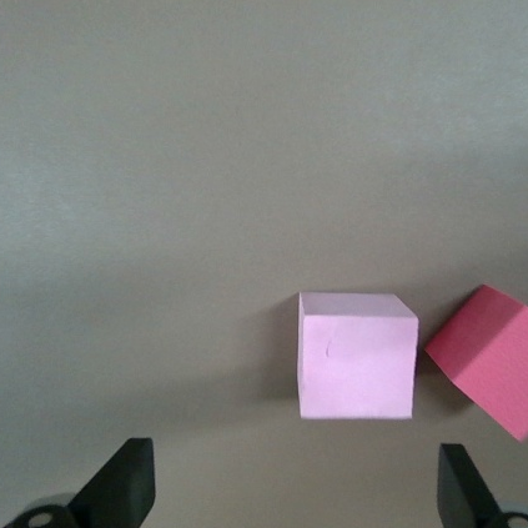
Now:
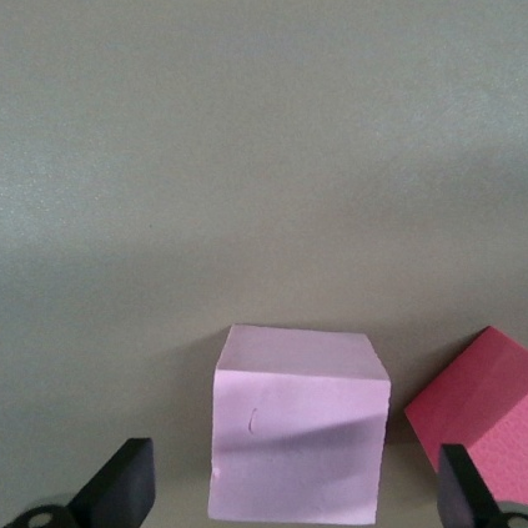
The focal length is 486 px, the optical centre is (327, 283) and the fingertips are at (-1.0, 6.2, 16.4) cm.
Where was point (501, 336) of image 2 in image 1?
[492, 290]
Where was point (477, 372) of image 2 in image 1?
[475, 316]
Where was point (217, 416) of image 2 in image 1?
[306, 345]
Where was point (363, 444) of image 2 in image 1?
[402, 362]
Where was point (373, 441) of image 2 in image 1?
[408, 358]
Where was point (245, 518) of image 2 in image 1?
[326, 416]
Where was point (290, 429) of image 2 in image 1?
[353, 353]
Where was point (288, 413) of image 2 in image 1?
[352, 342]
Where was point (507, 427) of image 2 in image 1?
[496, 346]
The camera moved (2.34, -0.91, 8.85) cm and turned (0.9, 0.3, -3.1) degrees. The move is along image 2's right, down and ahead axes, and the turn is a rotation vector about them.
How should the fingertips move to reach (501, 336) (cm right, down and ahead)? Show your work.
Same point in image 1: (492, 290)
Lens distortion: small
With the camera's turn undone = (492, 290) rotated by (-0.9, -0.3, 3.1) degrees = (488, 306)
Disparity in y = 306 − 336 = -30 px
Pixels from centre = 306 − 283 = 23 px
Depth = (focal length × move down − pixels from centre × move ahead) ÷ disparity = (486 × (-0.91) − 23 × 8.85) ÷ (-30) = (-442.26 − 203.55) ÷ (-30) = -645.81 ÷ (-30) = 21.5 cm
Right of the camera = (x − centre x) × depth ÷ focal length = (501 − 327) × 21.5 ÷ 486 = 7.7 cm
Down from the camera = (y − centre y) × depth ÷ focal length = (336 − 283) × 21.5 ÷ 486 = 2.3 cm
Offset = (right, down, depth) − fingertips = (7.7, 2.3, 21.5) − (-1.0, 6.2, 16.4) = (8.7, -3.9, 5.1) cm
Between the fingers? no
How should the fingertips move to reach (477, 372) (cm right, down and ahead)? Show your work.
Same point in image 1: (475, 316)
Lens distortion: small
With the camera's turn undone = (475, 316) rotated by (-0.9, -0.3, 3.1) degrees = (470, 332)
Disparity in y = 332 − 372 = -40 px
Pixels from centre = 332 − 283 = 49 px
Depth = (focal length × move down − pixels from centre × move ahead) ÷ disparity = (486 × (-0.91) − 49 × 8.85) ÷ (-40) = (-442.26 − 433.65) ÷ (-40) = -875.91 ÷ (-40) = 21.9 cm
Right of the camera = (x − centre x) × depth ÷ focal length = (477 − 327) × 21.9 ÷ 486 = 6.8 cm
Down from the camera = (y − centre y) × depth ÷ focal length = (372 − 283) × 21.9 ÷ 486 = 4.0 cm
Offset = (right, down, depth) − fingertips = (6.8, 4.0, 21.9) − (-1.0, 6.2, 16.4) = (7.8, -2.2, 5.5) cm
Between the fingers? no
